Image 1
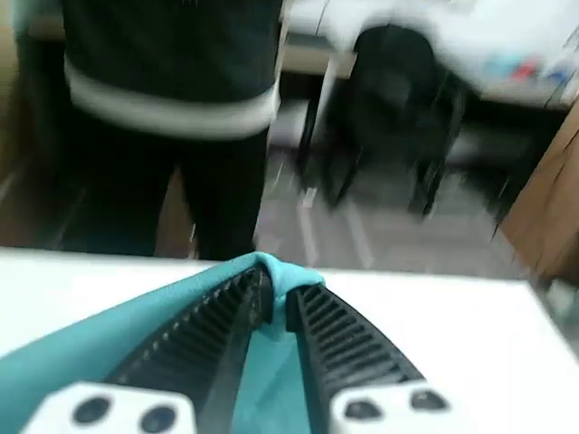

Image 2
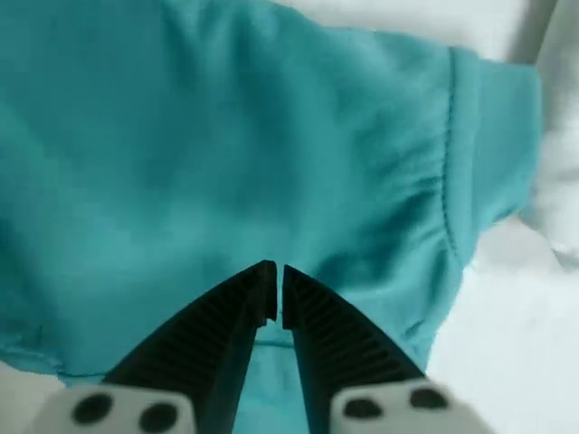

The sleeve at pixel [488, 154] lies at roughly 0.13 meters from the camera.
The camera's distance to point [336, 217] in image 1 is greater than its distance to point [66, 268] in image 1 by 1.24 meters.
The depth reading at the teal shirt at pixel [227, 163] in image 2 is 0.14 meters.
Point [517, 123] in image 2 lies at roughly 0.13 meters from the camera.
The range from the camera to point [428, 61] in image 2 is 0.13 meters.
